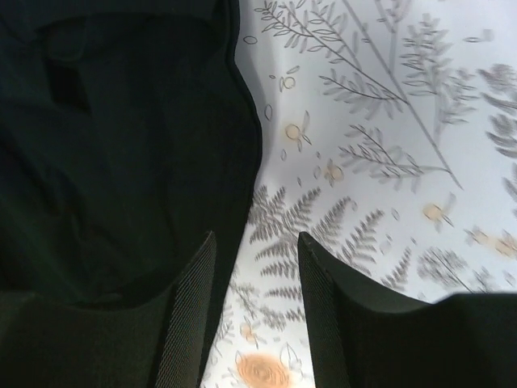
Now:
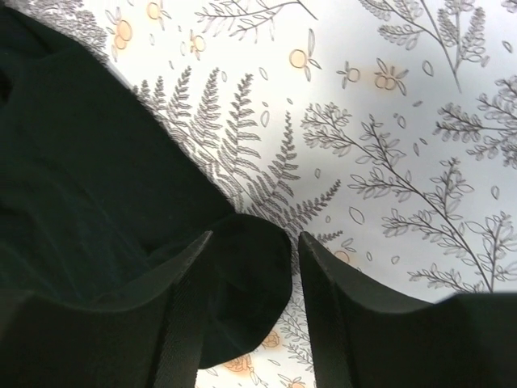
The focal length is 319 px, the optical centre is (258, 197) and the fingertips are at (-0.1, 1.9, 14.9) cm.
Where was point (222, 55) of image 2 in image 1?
[358, 189]
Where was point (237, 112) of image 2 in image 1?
[359, 237]
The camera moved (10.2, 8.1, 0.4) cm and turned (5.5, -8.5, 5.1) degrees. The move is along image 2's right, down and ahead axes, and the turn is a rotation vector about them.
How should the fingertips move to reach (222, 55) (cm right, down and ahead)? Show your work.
Same point in image 1: (358, 189)
Lens distortion: small
With the camera's turn undone = (358, 189) rotated by (-5.5, 8.5, -5.1) degrees = (413, 209)
Shift in x = 413 − 222 = 191 px
Pixels from centre = 413 − 258 = 155 px
Depth = (focal length × move right − pixels from centre × move ahead) ÷ shift = (319 × 10.2 − 155 × 0.4) ÷ 191 = (3253.8 − 62) ÷ 191 = 3191.8 ÷ 191 = 16.7 cm
Right of the camera = (x − centre x) × depth ÷ focal length = (222 − 258) × 16.7 ÷ 319 = -1.9 cm
Down from the camera = (y − centre y) × depth ÷ focal length = (55 − 197) × 16.7 ÷ 319 = -7.4 cm
From the fingertips = (right, down, depth) − fingertips = (-1.9, -7.4, 16.7) − (-0.1, 1.9, 14.9) = (-1.8, -9.3, 1.8) cm
Between the fingers? no
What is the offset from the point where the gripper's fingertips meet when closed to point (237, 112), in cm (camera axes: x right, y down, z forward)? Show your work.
Same point in image 1: (359, 237)
Lens distortion: small
With the camera's turn undone = (359, 237) rotated by (-5.5, 8.5, -5.1) degrees = (421, 260)
Shift in x = 421 − 237 = 184 px
Pixels from centre = 421 − 258 = 163 px
Depth = (focal length × move right − pixels from centre × move ahead) ÷ shift = (319 × 10.2 − 163 × 0.4) ÷ 184 = (3253.8 − 65.2) ÷ 184 = 3188.6 ÷ 184 = 17.3 cm
Right of the camera = (x − centre x) × depth ÷ focal length = (237 − 258) × 17.3 ÷ 319 = -1.1 cm
Down from the camera = (y − centre y) × depth ÷ focal length = (112 − 197) × 17.3 ÷ 319 = -4.6 cm
From the fingertips = (right, down, depth) − fingertips = (-1.1, -4.6, 17.3) − (-0.1, 1.9, 14.9) = (-1.0, -6.5, 2.4) cm
Between the fingers? no
